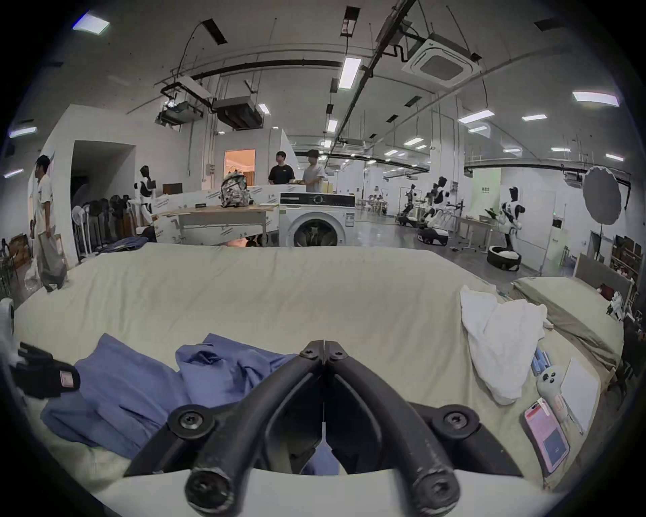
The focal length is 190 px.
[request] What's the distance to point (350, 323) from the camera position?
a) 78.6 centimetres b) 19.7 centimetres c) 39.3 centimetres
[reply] c
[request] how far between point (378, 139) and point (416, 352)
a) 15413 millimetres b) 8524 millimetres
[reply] b
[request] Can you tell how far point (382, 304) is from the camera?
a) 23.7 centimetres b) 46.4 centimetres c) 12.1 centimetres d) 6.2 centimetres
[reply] b
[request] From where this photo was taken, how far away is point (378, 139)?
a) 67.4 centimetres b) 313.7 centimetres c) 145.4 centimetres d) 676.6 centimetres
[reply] d
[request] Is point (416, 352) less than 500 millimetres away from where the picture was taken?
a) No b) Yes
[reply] b
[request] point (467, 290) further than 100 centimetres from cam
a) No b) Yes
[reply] a
